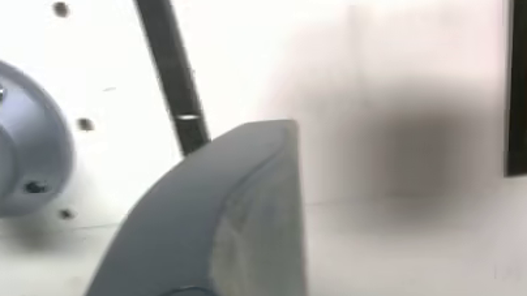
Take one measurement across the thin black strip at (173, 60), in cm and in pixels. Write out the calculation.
Physical size ≈ 1.8 cm
Endpoints: (154, 66), (186, 57)
Size in pixels = sqrt((186 - 154)^2 + (66 - 57)^2) = 33 px
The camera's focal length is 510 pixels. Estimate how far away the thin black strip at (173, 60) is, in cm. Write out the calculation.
Distance from the camera = focal length * physical size / size in pixels = 510 * 1.8 / 33 = 27.8 cm
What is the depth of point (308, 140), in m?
0.298
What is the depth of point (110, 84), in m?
0.286
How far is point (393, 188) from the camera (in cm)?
31.1
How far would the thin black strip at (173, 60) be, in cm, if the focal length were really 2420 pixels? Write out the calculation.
Distance from the camera = focal length * physical size / size in pixels = 2420 * 1.8 / 33 = 132.0 cm
